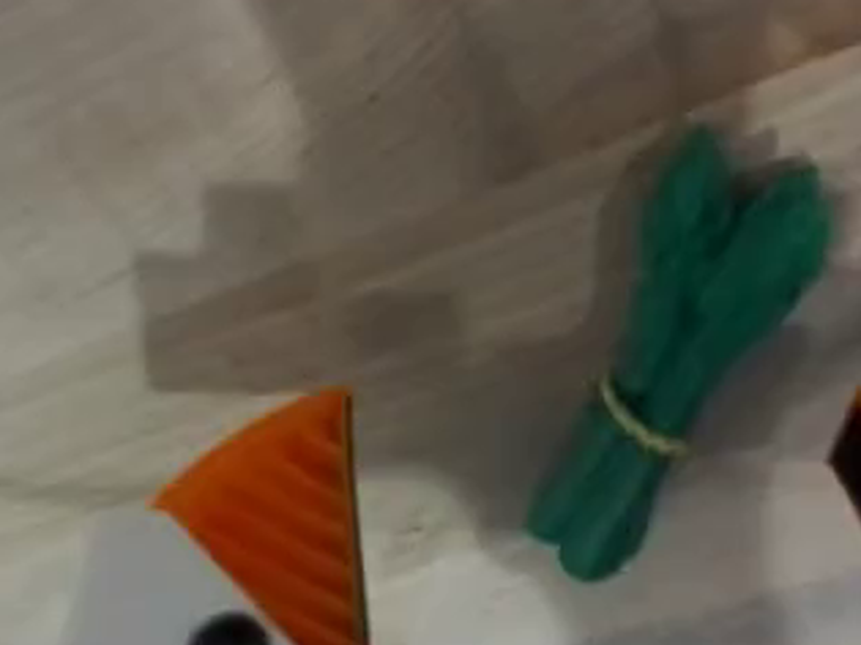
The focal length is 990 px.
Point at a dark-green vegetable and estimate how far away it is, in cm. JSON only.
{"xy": [681, 348], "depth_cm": 21.2}
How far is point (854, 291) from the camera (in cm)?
21.5
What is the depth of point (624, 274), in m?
0.214
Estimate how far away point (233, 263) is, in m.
0.217
